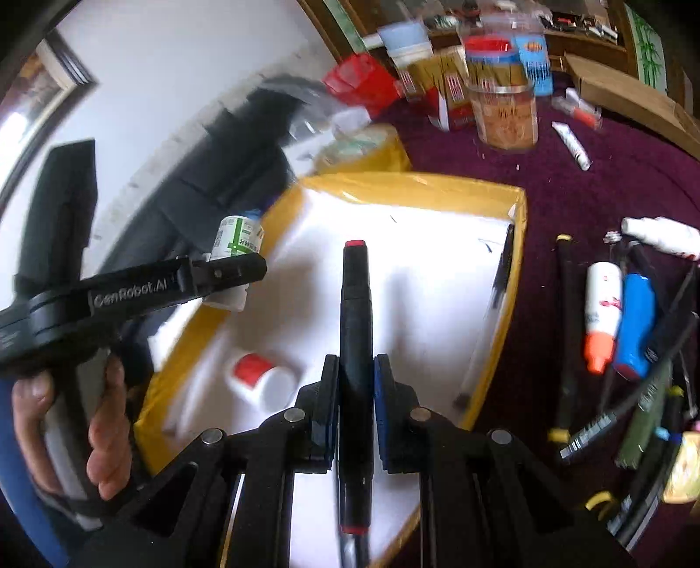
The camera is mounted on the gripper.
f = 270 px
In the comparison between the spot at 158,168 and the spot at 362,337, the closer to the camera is the spot at 362,337.
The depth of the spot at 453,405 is 14.1 cm.
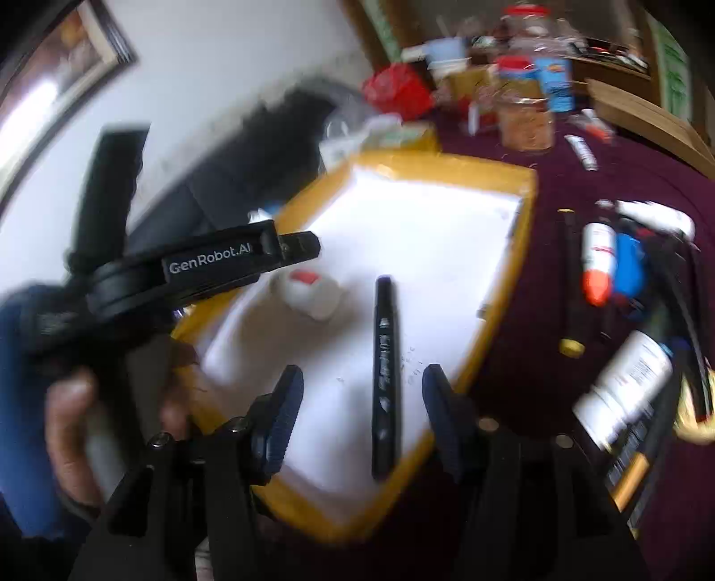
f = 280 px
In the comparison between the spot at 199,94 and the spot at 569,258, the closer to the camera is the spot at 569,258.
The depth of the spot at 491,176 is 22.9 cm.
